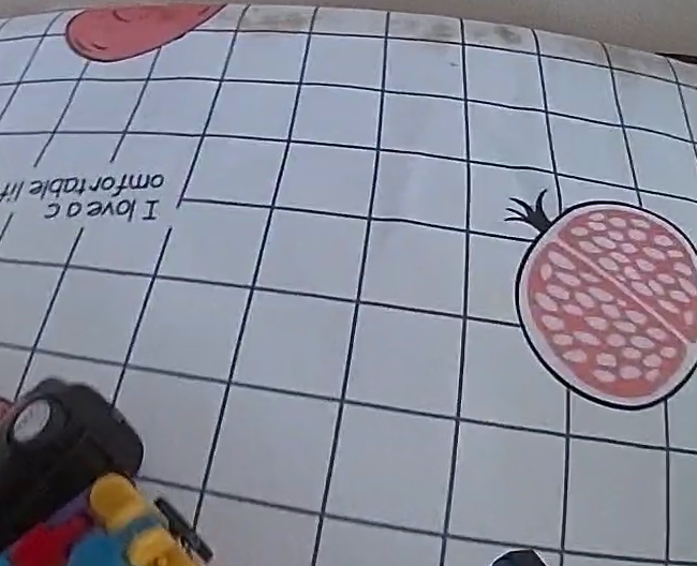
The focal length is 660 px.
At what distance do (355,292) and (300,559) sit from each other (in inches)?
2.89

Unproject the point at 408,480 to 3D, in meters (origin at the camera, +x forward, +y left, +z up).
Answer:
(0.152, -0.015, -0.046)

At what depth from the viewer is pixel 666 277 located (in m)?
0.19

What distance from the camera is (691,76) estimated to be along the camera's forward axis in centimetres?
23.9

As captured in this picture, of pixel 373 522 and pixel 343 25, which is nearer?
pixel 373 522

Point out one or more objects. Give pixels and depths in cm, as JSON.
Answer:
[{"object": "black toy car", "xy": [29, 477], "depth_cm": 12.1}]

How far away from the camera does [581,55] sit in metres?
0.24

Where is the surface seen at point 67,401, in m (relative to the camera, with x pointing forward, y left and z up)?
(0.130, 0.059, -0.025)

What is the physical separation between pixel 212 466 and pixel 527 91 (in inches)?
6.65

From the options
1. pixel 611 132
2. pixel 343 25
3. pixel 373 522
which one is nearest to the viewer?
pixel 373 522

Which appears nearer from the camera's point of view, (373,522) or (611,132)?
(373,522)

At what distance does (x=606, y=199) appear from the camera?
0.20 metres

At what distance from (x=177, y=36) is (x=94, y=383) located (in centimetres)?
15.3

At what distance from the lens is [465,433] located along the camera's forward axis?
15.9 cm

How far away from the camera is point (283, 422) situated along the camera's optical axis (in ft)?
0.53

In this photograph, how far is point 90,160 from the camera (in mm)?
213

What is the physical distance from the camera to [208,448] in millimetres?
156

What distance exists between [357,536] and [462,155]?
0.12 meters
